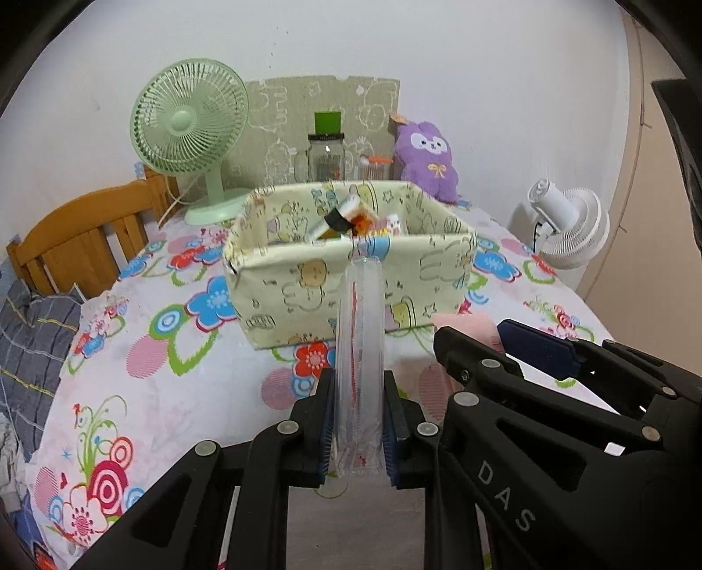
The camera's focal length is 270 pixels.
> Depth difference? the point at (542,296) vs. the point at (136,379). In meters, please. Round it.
The point at (542,296) sits 0.11 m further back.
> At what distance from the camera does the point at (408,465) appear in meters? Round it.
The depth is 0.06 m.
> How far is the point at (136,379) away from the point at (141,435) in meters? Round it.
That's roughly 0.06 m.
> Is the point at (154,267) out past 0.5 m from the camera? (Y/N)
N
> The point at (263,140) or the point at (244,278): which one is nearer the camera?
That's the point at (244,278).
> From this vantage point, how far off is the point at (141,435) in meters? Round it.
It's roughly 0.15 m from the lens.
